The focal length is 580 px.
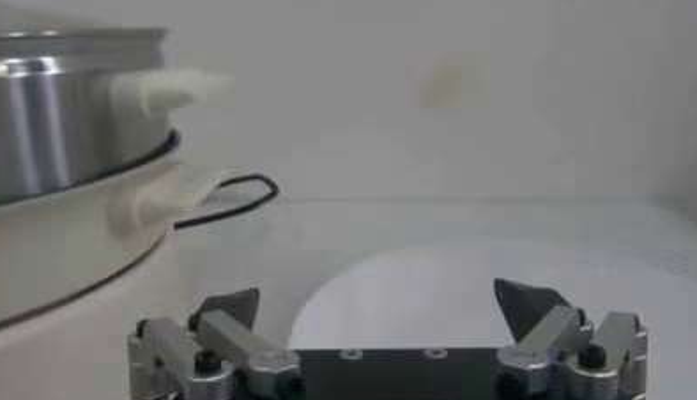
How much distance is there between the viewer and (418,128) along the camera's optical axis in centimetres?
70.3

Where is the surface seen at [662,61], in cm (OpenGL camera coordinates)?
(36.7, 16.2, -66.4)

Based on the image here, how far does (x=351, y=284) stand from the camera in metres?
0.47

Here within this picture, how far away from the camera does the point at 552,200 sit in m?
0.72

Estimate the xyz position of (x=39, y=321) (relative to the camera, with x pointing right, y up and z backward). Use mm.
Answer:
(-151, -59, -290)

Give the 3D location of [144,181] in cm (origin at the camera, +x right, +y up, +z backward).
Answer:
(-11.3, 1.1, -32.2)

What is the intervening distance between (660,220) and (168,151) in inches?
21.82

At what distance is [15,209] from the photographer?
261mm

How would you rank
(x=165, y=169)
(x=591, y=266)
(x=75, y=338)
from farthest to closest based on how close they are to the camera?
1. (x=591, y=266)
2. (x=165, y=169)
3. (x=75, y=338)

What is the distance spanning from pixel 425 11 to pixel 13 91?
50.2cm

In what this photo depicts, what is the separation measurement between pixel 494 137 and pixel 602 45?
0.16 meters

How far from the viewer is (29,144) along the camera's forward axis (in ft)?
0.86

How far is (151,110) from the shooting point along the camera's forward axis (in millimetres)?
301

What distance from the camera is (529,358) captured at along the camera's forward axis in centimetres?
15.0

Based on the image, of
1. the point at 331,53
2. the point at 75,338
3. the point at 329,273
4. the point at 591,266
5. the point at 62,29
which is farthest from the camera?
the point at 331,53

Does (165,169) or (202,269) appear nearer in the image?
(165,169)

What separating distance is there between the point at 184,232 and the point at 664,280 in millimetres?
463

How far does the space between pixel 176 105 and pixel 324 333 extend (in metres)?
0.19

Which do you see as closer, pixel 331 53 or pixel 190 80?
pixel 190 80

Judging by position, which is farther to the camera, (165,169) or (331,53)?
(331,53)

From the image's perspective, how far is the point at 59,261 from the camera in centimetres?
28.9

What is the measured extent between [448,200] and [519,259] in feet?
0.75

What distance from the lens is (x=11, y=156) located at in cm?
25.7
